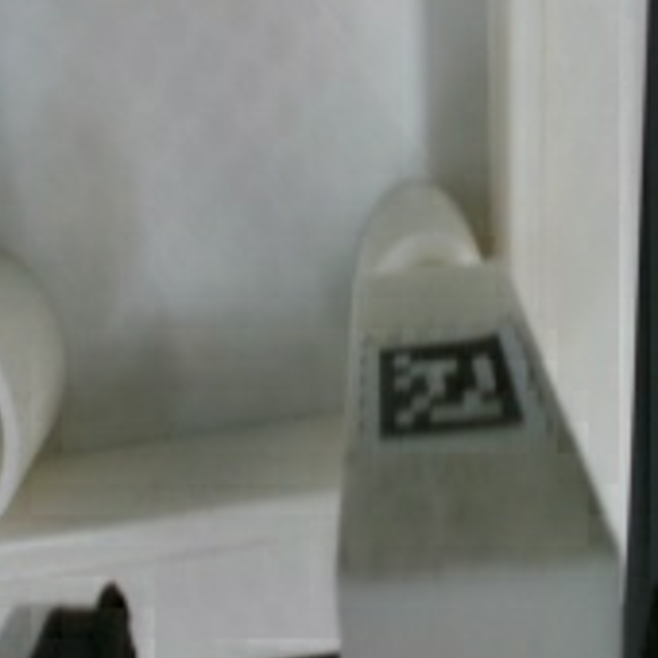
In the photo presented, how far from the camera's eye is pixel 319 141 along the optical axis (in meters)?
0.162

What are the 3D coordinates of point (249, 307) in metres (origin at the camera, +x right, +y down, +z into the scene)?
(-0.022, -0.003, 0.173)

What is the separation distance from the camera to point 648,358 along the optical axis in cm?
17.0

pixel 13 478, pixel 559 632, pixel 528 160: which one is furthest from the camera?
pixel 13 478

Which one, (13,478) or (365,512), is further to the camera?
(13,478)

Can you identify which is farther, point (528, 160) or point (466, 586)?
point (528, 160)

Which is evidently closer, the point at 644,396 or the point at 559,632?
the point at 559,632

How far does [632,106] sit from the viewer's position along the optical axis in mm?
129

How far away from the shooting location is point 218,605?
16.4cm

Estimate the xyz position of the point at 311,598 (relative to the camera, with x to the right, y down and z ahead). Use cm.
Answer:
(-0.5, 4.0, 16.2)

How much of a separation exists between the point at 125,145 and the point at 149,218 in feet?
0.040

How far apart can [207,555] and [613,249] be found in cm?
10.8

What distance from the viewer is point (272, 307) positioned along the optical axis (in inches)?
6.79

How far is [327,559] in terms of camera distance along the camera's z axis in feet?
0.525

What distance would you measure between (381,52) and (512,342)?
69 millimetres

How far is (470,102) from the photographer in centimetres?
15.7

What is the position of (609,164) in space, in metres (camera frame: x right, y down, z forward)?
(0.061, -0.020, 0.132)

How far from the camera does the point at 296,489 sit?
0.521ft

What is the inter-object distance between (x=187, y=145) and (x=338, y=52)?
1.67 inches

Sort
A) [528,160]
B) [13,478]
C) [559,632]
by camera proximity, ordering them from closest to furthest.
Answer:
[559,632] < [528,160] < [13,478]

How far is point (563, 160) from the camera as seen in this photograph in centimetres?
13.2

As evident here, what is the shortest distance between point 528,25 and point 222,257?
0.087 meters
